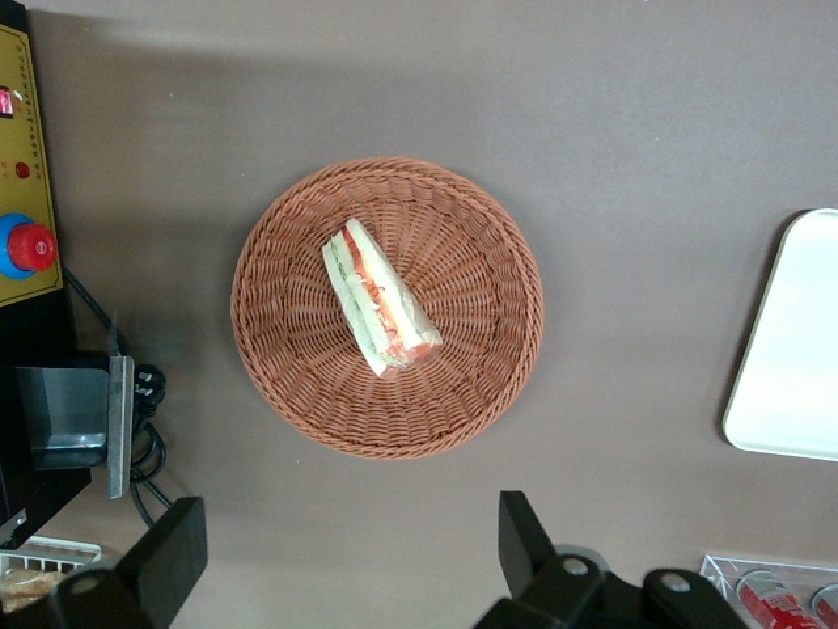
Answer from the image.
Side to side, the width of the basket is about twenty-nine centimetres.
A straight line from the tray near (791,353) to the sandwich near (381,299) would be forty-five centimetres long.
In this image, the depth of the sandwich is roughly forty-three centimetres.
